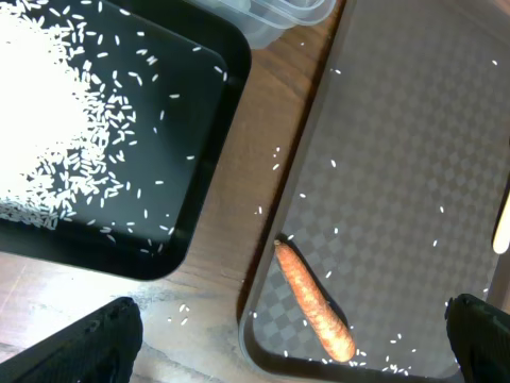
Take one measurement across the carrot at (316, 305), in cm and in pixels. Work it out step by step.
Physical size ~ 12.6 cm
Edge pixels: (278, 240), (348, 360)
Size in pixels = sqrt((348 - 278)**2 + (360 - 240)**2) = 139 px
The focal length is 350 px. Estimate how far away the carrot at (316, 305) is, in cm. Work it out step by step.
Distance = focal length * physical size / size in pixels = 350 * 12.6 / 139 = 31.7 cm
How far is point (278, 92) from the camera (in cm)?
29.5
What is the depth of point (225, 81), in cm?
27.4
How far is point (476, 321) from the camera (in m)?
0.082
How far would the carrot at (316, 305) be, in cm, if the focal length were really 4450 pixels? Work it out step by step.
Distance = focal length * physical size / size in pixels = 4450 * 12.6 / 139 = 403.4 cm
